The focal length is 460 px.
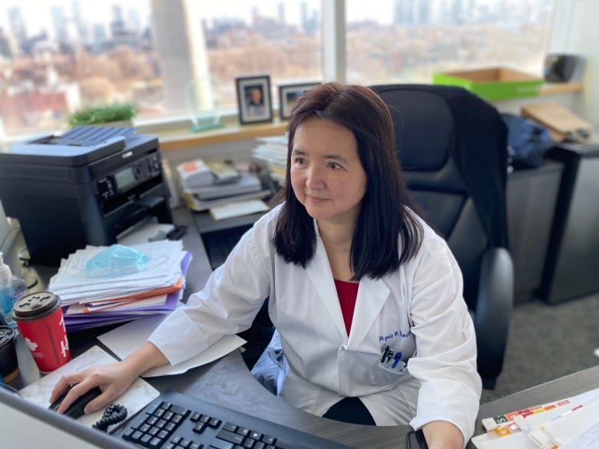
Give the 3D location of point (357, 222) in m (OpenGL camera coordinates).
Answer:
(0.12, 0.00, -0.97)

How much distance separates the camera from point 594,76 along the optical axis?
96.6 inches

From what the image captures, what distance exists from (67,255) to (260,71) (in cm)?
130

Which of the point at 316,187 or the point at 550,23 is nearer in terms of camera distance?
the point at 316,187

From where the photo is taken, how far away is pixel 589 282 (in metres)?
2.34

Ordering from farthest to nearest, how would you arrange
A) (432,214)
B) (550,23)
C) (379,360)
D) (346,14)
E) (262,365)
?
(550,23), (346,14), (432,214), (262,365), (379,360)

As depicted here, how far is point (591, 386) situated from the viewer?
79cm

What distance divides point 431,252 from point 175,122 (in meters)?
1.48

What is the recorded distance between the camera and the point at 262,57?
2.12 m

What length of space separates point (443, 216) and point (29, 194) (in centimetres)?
114

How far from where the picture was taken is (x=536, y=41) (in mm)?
2607

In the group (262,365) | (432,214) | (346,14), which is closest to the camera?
(262,365)

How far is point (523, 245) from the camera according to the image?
2.18 meters

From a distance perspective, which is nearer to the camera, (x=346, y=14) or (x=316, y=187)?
(x=316, y=187)

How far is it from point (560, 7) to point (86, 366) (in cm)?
289

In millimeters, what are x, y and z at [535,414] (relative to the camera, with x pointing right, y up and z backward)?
(376, -303, -729)

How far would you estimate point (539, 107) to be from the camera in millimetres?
2377

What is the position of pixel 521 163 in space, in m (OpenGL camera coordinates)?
(1.00, 0.28, -2.05)

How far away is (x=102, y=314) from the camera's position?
3.19ft

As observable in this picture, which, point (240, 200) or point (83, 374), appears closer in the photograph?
point (83, 374)

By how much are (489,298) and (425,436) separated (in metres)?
0.50

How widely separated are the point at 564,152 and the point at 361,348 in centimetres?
166

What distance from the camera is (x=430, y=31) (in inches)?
93.0
